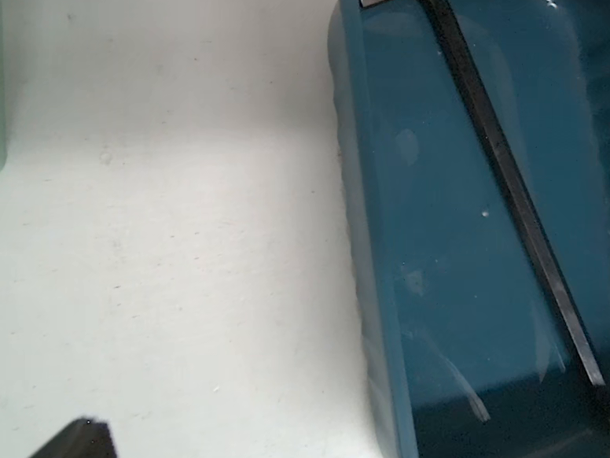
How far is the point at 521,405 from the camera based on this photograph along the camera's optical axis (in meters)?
0.253

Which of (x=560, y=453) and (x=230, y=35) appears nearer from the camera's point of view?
(x=230, y=35)

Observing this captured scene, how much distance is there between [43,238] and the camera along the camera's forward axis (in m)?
0.215

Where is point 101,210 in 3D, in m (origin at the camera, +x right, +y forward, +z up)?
(-0.078, 0.219, 0.009)

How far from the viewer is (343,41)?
179 mm

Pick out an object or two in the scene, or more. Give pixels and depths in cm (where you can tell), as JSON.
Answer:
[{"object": "storage box", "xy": [354, 181]}, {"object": "plain black hex key", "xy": [510, 181], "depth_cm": 24.7}]

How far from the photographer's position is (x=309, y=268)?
237 mm

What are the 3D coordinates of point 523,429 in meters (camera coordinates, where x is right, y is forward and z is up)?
(0.104, 0.253, -0.085)

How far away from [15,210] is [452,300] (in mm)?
183

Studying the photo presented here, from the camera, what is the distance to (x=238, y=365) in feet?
0.757

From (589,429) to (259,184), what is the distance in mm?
192

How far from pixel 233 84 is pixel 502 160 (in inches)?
5.16

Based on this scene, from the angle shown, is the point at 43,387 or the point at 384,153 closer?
the point at 43,387

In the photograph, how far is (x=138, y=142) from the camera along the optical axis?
0.222 metres

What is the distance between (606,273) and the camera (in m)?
0.265

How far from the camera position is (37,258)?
0.215 m

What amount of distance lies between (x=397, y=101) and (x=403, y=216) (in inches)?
1.99

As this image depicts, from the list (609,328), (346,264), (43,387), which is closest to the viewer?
(43,387)
